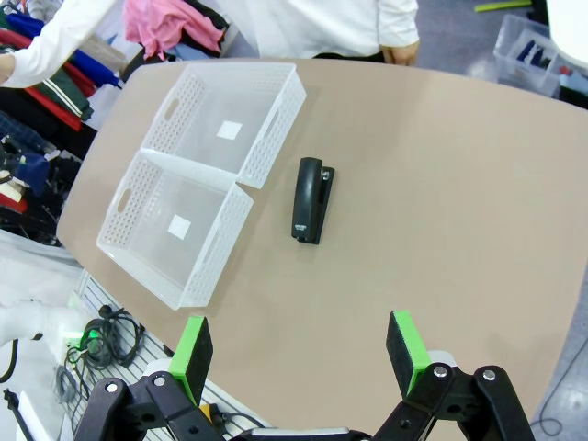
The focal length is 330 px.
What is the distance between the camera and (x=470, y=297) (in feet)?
1.196

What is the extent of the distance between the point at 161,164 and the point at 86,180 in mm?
392

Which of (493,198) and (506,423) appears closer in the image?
(506,423)

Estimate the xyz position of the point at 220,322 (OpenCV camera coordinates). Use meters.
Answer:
(-0.116, 0.150, 0.507)

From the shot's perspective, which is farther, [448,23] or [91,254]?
[448,23]

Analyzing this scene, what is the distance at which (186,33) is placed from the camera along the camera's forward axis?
1.871m

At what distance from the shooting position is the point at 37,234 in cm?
216.1

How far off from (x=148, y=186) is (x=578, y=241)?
760 mm

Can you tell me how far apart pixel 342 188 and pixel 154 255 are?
15.08 inches

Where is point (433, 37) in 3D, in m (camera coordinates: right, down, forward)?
(0.766, -1.045, 1.528)

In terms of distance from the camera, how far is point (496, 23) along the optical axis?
1378 millimetres

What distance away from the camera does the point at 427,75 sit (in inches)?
18.68

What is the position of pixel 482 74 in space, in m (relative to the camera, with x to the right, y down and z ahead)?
(0.930, -0.749, 1.347)

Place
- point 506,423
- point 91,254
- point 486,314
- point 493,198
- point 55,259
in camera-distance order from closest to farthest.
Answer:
point 506,423 → point 486,314 → point 493,198 → point 91,254 → point 55,259

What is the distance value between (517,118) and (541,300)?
0.257 m

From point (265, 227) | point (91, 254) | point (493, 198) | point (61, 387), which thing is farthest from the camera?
point (61, 387)

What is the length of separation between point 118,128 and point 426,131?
80.9cm

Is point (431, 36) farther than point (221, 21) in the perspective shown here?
No

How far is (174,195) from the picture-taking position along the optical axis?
25.02 inches

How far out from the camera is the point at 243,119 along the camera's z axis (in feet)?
2.004

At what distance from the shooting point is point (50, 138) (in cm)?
165.8

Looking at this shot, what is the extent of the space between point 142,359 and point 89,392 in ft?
0.859

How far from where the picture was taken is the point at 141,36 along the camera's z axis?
6.387 feet
